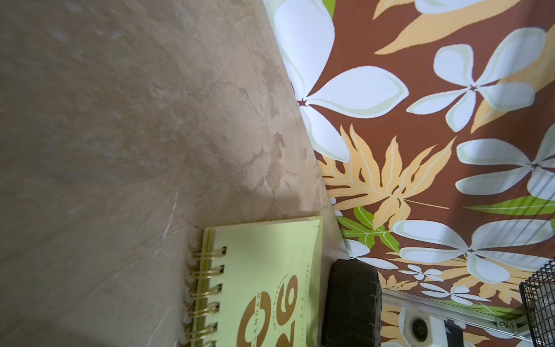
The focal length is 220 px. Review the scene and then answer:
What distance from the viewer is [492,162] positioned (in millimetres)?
259

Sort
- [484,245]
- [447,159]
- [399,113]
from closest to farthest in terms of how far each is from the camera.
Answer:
[399,113] → [447,159] → [484,245]

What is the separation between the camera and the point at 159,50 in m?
0.092

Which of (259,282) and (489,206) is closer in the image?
(259,282)

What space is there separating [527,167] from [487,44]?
6.32 inches

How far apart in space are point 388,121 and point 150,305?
27.1cm

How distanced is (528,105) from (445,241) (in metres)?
0.288

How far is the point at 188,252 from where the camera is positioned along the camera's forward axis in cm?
10.7

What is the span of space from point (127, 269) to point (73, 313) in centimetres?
1.8

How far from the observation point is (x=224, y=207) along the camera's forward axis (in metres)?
0.130

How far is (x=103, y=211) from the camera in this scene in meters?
0.075

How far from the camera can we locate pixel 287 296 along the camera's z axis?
0.564 feet

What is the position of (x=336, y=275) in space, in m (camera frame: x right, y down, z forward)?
(0.091, 0.148, 0.342)

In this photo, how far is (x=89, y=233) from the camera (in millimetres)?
71

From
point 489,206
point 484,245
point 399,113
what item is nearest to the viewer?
point 399,113

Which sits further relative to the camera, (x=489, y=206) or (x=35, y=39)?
(x=489, y=206)

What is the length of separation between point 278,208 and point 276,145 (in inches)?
2.04

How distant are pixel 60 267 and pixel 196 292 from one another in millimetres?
58

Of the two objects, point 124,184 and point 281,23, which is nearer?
point 124,184

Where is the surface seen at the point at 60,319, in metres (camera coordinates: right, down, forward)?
(-0.067, 0.042, 0.065)

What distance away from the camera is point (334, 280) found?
34.0 cm

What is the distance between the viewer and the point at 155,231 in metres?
0.092

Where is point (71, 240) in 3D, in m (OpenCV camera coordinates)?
(-0.065, 0.020, 0.067)
